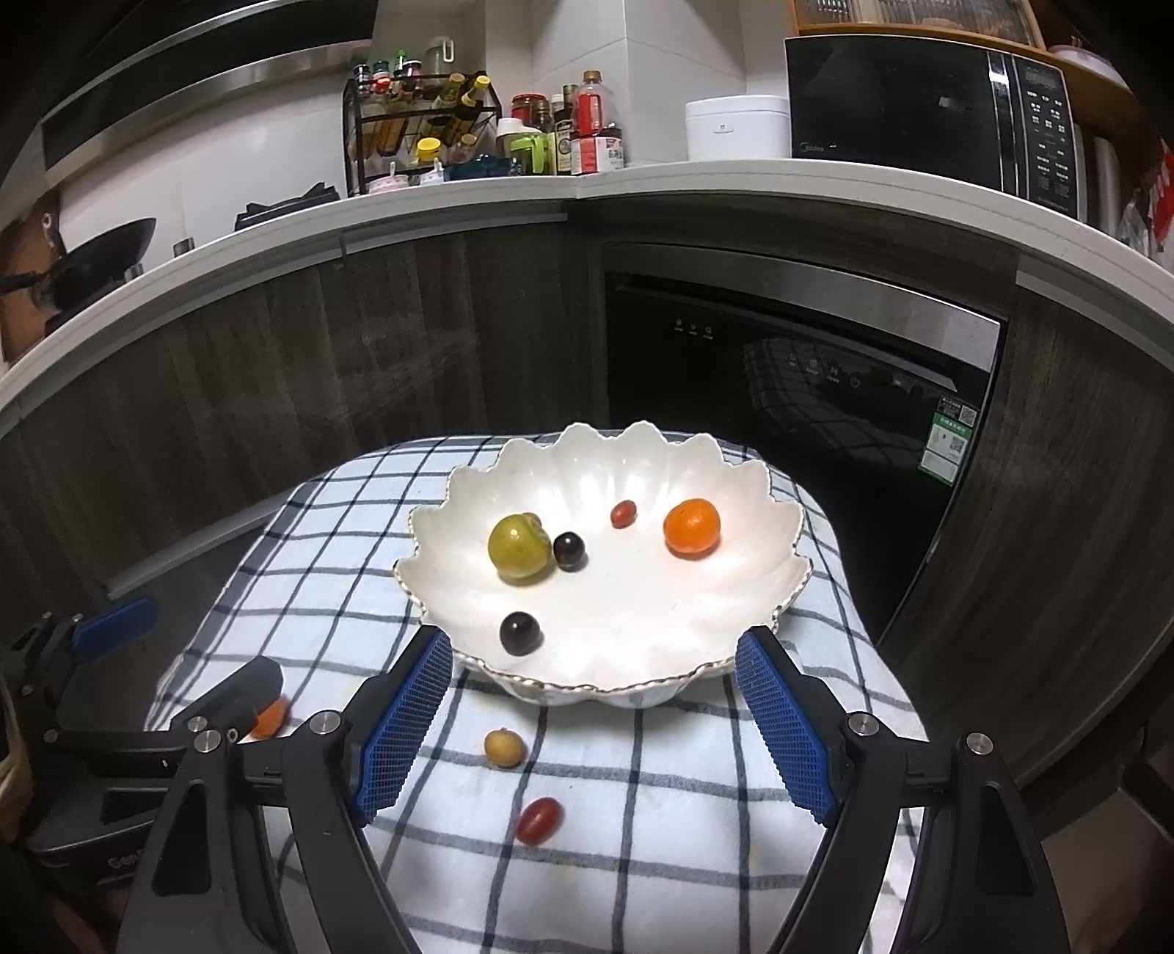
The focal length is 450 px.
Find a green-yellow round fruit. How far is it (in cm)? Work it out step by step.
Location: (519, 544)
Endpoints: (500, 520), (536, 574)
Size in pixels = √((536 − 500)² + (574 − 520)²) = 65 px
Actual size ≈ 4.8 cm
Distance from the camera = focal length × actual size ÷ size in pixels = 450 × 4.8 ÷ 65 = 33.2 cm
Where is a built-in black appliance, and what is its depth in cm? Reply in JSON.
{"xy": [853, 382], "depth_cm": 41.6}
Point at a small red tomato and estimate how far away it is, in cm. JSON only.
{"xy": [540, 820], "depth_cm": 18.9}
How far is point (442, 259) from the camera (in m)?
0.558
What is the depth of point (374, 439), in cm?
63.2
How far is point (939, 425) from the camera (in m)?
0.344
